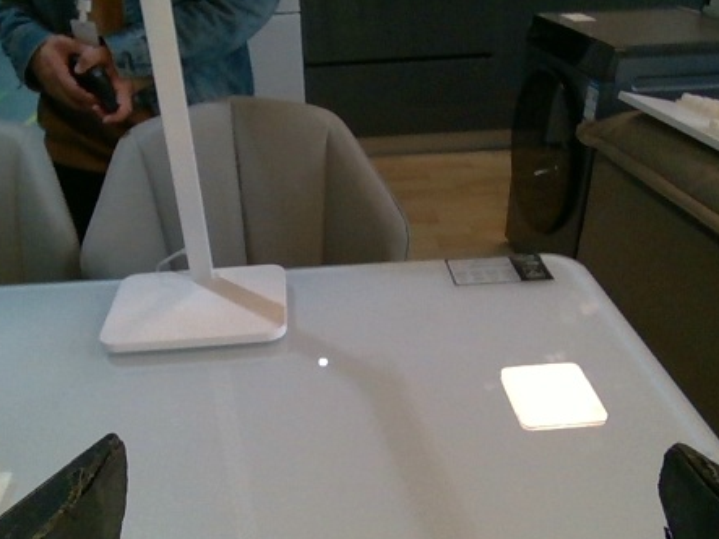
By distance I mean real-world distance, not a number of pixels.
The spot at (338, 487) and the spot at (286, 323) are 0.247m apart.
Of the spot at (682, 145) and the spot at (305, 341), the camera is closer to the spot at (305, 341).
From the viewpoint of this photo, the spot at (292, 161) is 1.073m away.
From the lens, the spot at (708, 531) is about 0.087m away.
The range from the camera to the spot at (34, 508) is 0.076m.
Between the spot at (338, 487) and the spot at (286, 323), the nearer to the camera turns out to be the spot at (338, 487).
